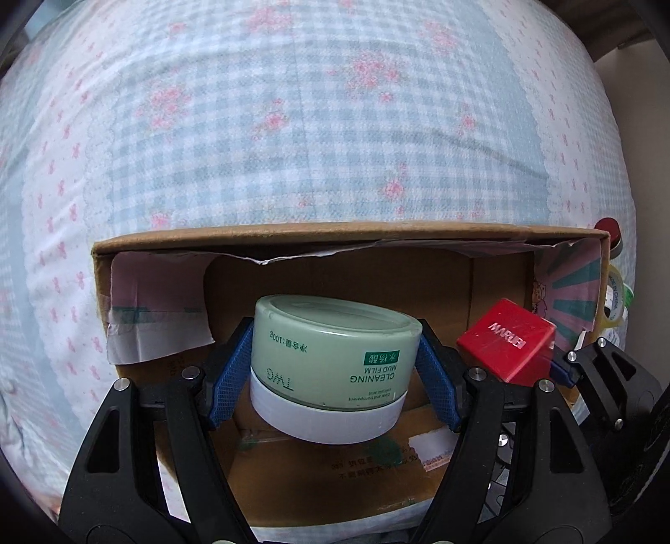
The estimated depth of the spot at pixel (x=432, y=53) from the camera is 18 cm.
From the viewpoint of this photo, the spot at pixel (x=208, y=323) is 16 cm away.
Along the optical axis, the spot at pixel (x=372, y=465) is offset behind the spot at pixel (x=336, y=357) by 6 cm.
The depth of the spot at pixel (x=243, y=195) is 17 cm.
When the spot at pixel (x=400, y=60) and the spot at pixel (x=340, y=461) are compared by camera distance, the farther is the spot at pixel (x=400, y=60).
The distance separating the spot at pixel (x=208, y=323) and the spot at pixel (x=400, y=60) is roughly 26 cm.
